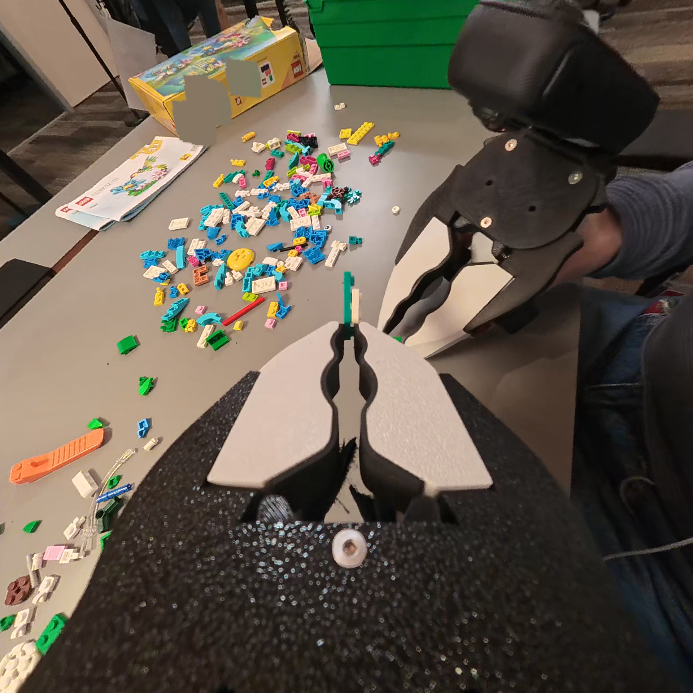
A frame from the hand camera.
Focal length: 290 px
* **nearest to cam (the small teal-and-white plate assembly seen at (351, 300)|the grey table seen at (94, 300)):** small teal-and-white plate assembly
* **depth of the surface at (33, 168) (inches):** 94.6
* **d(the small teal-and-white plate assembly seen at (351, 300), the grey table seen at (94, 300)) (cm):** 36.3
